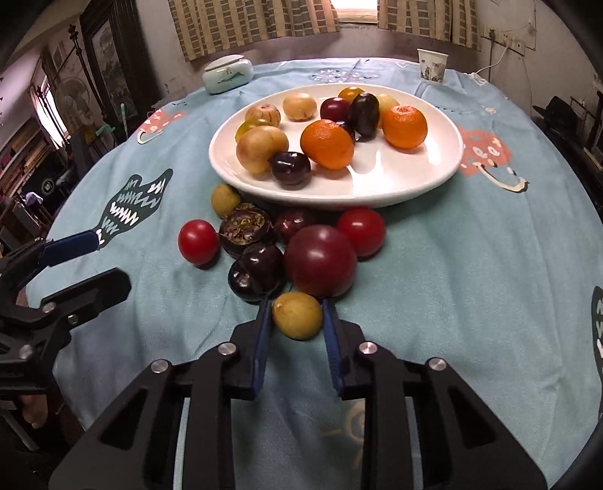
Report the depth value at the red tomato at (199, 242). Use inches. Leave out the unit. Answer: 5.8
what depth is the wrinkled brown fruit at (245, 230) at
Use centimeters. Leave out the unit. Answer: 15.0
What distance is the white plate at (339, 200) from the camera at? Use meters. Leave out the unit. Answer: 0.132
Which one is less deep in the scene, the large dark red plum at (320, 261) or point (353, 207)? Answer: large dark red plum at (320, 261)
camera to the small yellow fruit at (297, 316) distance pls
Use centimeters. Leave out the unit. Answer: 11.0
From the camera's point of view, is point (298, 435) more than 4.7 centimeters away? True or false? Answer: true
